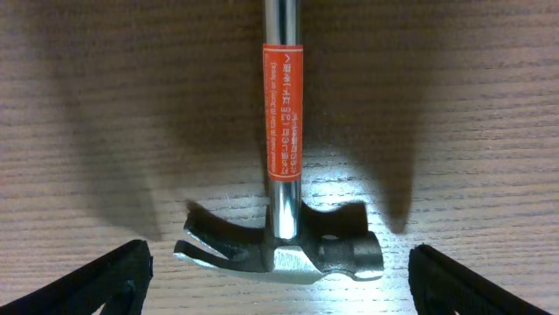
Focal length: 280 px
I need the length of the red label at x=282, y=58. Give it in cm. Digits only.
3.5
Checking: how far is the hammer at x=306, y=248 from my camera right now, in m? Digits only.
0.089
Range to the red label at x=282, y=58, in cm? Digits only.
6.7
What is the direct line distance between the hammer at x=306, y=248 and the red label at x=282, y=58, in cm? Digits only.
5.7
